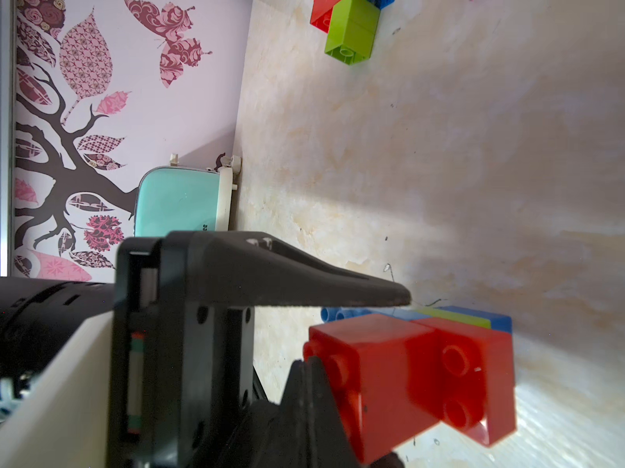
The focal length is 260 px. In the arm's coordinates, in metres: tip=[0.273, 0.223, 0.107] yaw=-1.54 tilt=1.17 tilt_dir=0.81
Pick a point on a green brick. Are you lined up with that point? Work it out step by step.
Green brick: pixel (355, 16)
Going straight down, the gripper lands at: (468, 349)
Gap right in the picture: about -0.041 m
Gap up in the picture: about 0.244 m
Picture right, in the arm's axes = (cos(yaw), sin(yaw)) = (cos(-1.54), sin(-1.54)) = (0.031, -1.000)
Picture up, in the arm's axes = (-sin(yaw), cos(yaw)) = (1.000, 0.031)
Move = gap right * picture right + gap up * picture up = -0.041 * (0.031, -1.000) + 0.244 * (1.000, 0.031) = (0.243, 0.049) m
Target = tip + move = (0.273, 0.223) + (0.243, 0.049) = (0.516, 0.272) m
Distance to move = sqrt(0.243^2 + 0.049^2) = 0.248 m
Lined up (within 0.02 m)? 0.248 >= 0.02, so no
